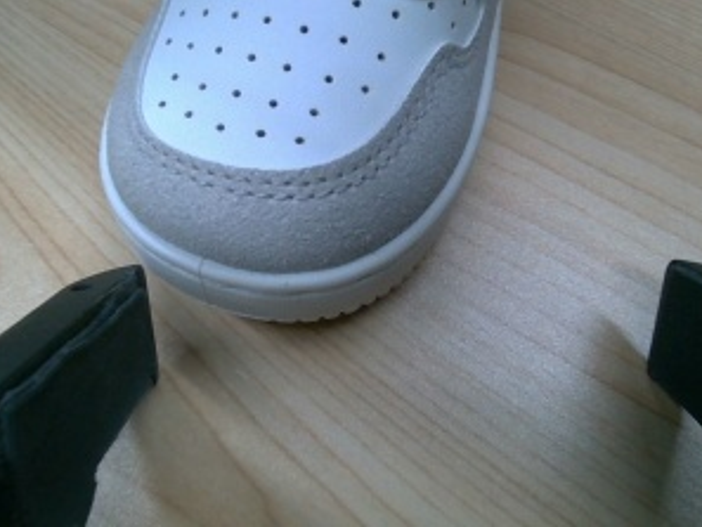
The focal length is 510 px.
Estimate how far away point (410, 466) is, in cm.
9.6
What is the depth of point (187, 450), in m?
0.097
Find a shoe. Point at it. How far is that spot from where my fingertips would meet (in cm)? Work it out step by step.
Where the fingertips would meet: at (398, 282), depth ≈ 11.2 cm
Shoe: at (294, 119), depth ≈ 8.4 cm
Forward = object depth - fingertip depth = 8.4 - 11.2 = -2.8 cm
Right of the fingertips ≈ -1.9 cm
Down from the fingertips ≈ -2.9 cm
Distance = √(forward² + right² + down²) = √((-2.8)² + (-1.9)² + (-2.9)²) = 4.5 cm
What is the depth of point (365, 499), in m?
0.093
